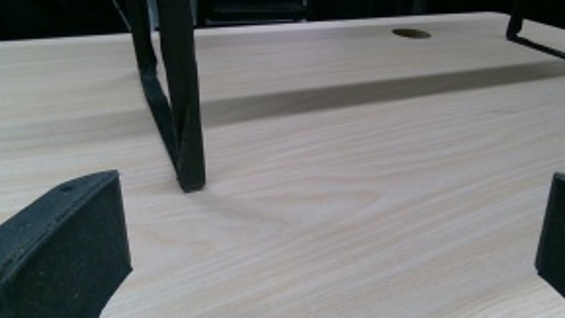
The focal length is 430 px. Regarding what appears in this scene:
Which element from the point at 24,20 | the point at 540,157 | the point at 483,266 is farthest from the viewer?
the point at 24,20

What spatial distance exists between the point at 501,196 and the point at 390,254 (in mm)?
87

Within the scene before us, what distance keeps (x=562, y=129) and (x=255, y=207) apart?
24.4 cm

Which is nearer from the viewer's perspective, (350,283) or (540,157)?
(350,283)

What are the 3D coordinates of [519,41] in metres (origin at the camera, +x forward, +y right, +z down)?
(0.525, 0.297, -0.147)

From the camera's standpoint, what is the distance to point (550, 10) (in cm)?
125.7

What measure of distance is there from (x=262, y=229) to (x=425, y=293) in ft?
0.25

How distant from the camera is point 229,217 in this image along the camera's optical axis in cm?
20.7

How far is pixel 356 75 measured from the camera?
0.39 m

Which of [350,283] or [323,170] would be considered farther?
[323,170]

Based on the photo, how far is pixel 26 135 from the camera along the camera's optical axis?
26.9cm

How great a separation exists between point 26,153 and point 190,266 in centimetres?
14.1

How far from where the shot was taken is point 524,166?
25.9 centimetres

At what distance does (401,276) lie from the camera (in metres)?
0.18

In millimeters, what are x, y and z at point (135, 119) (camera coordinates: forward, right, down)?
(295, -101, -27)

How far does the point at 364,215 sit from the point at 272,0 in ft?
5.52

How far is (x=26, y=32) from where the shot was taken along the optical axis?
194.4cm

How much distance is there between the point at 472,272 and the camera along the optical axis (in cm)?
18.0

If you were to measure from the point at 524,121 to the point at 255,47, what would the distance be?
0.881 ft

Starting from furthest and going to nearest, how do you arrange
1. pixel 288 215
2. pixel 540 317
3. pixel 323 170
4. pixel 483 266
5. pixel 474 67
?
pixel 474 67, pixel 323 170, pixel 288 215, pixel 483 266, pixel 540 317

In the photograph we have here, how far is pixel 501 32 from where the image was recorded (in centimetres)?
56.9

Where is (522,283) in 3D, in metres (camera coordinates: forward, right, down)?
(0.175, 0.102, 0.053)
